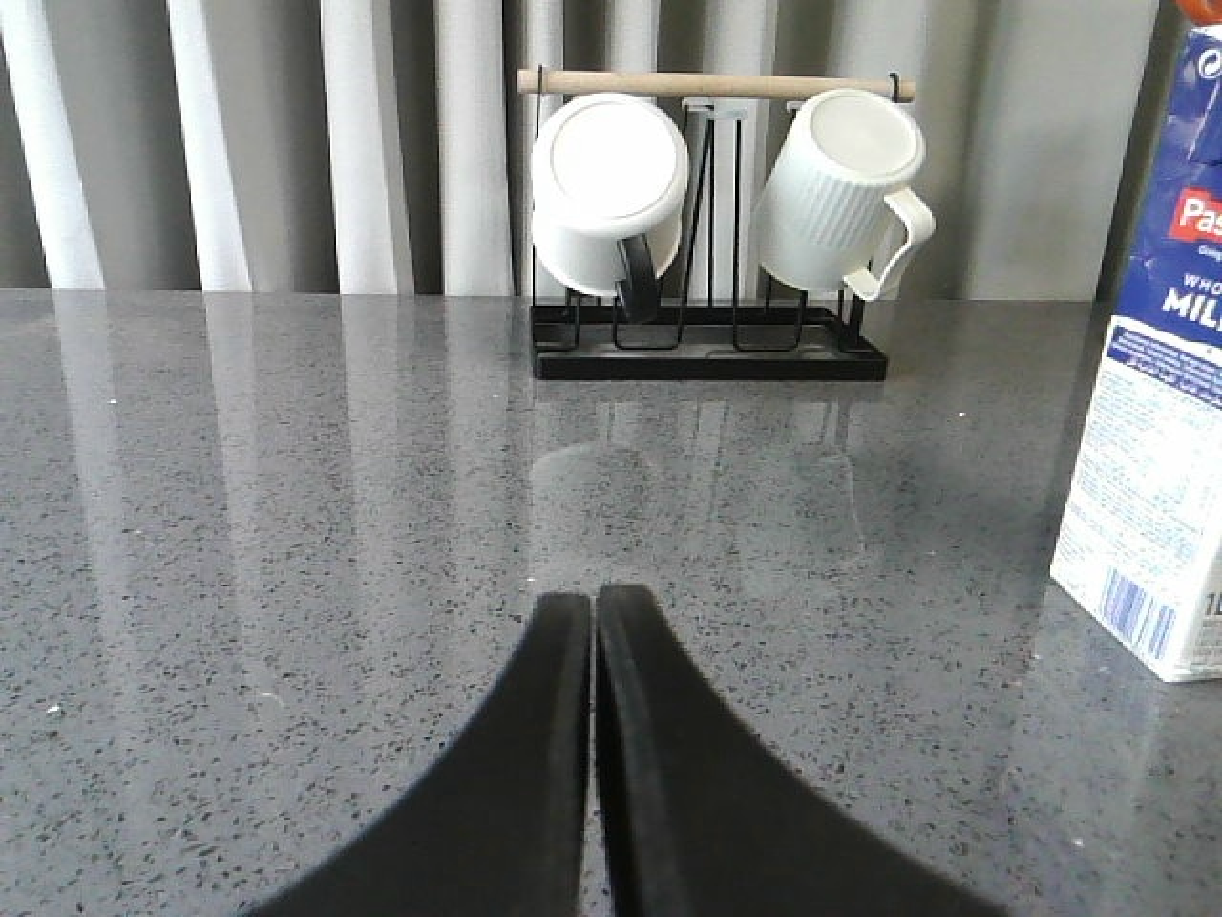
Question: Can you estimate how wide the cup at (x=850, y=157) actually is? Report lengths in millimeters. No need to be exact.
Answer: Roughly 96 mm.

